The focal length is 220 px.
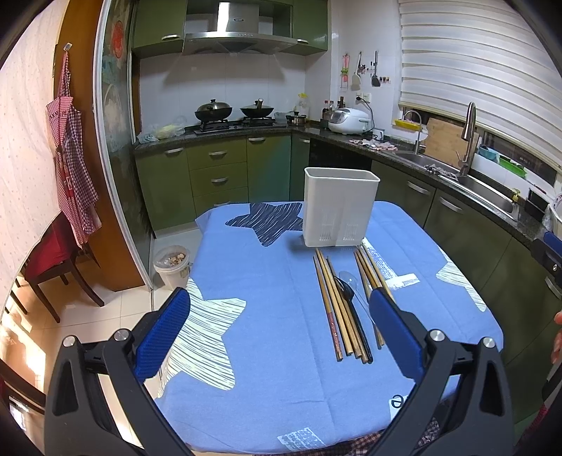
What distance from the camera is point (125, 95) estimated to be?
1.037 metres

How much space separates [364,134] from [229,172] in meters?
1.117

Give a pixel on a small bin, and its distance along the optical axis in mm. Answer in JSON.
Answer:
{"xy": [171, 261], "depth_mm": 1224}

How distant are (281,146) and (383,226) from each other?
1.404m

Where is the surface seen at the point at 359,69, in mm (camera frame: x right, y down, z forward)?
(707, -1414, 1415)

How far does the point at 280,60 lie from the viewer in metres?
1.761

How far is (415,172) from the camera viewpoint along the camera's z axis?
2.652ft

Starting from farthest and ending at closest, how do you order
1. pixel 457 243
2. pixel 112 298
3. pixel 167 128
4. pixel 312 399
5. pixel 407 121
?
pixel 167 128 → pixel 407 121 → pixel 112 298 → pixel 457 243 → pixel 312 399

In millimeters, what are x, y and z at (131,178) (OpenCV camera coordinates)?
(-1019, -356, 1214)

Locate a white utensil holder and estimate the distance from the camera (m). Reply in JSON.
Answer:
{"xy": [340, 208], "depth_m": 0.405}

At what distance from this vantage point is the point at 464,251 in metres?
0.648

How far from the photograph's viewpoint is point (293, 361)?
24.8 centimetres

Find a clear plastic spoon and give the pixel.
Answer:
(351, 281)

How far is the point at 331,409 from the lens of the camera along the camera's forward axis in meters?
0.186

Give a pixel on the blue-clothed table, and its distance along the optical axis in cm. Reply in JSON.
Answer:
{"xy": [274, 316], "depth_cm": 31.1}

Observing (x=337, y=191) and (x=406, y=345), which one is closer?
(x=406, y=345)

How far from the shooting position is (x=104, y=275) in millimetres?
1055

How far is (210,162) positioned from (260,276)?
1.393m

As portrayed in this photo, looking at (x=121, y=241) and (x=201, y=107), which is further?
(x=201, y=107)

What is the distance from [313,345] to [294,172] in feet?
5.601

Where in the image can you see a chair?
[53,260]

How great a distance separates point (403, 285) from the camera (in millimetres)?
357
